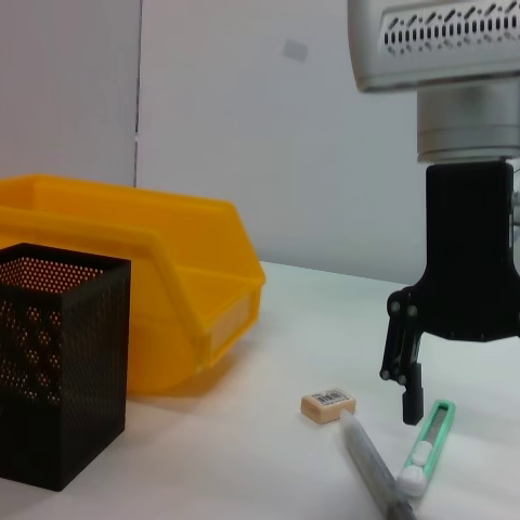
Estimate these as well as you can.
How much distance separates the camera from the eraser @ (323, 406)? Give it in millimeters. Answer: 444 millimeters
How long does the eraser @ (323, 406) measure from end to end? Give it in millimeters. Answer: 37 millimeters
How much jaw opening does the eraser @ (323, 406) require? Give it in millimeters. Answer: 21 millimeters
